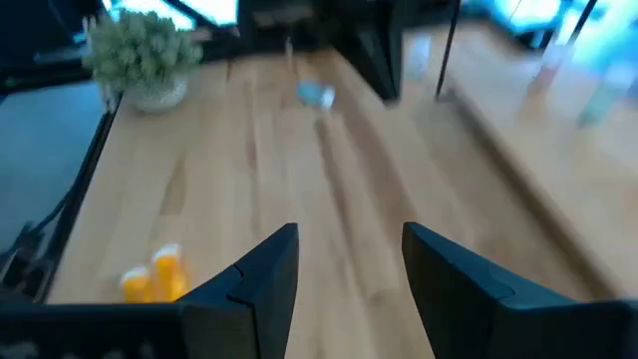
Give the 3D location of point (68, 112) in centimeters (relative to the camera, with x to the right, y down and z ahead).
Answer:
(-44.2, -11.7, 54.9)

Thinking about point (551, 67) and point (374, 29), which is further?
point (551, 67)

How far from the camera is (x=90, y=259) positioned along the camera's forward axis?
359mm

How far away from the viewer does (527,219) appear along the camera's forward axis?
1.186 feet

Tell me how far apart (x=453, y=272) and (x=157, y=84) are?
20.17 inches

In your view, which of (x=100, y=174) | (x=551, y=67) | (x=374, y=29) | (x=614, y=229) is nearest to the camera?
(x=374, y=29)

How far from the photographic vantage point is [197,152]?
1.524ft

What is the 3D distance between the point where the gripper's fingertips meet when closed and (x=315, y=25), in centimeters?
18.8

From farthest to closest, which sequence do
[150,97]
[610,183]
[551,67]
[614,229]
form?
[150,97] > [551,67] > [610,183] > [614,229]

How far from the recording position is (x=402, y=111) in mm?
501

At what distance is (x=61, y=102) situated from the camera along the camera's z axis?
57.1 cm

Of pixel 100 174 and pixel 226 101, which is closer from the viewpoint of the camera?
pixel 100 174

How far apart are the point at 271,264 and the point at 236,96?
1.719 ft

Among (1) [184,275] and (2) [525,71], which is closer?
(1) [184,275]

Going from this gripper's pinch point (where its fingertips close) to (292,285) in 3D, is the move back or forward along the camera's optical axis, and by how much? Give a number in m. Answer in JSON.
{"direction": "back", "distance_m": 0.019}

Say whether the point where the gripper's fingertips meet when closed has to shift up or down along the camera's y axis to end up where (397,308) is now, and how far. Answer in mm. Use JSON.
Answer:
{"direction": "down", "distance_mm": 103}

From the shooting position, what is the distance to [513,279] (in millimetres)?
66

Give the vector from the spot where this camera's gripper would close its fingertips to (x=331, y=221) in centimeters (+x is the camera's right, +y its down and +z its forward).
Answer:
(-0.3, 2.9, 26.4)

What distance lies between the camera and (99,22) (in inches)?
19.42

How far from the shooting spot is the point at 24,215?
0.405 meters

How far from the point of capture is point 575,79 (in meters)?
0.450

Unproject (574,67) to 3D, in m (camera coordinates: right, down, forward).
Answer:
(0.366, -0.166, 0.470)

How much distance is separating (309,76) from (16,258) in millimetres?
463

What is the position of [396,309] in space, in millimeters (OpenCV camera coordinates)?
(67, 123, 305)

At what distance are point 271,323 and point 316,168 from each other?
364mm

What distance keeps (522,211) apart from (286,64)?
0.464 metres

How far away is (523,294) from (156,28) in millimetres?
536
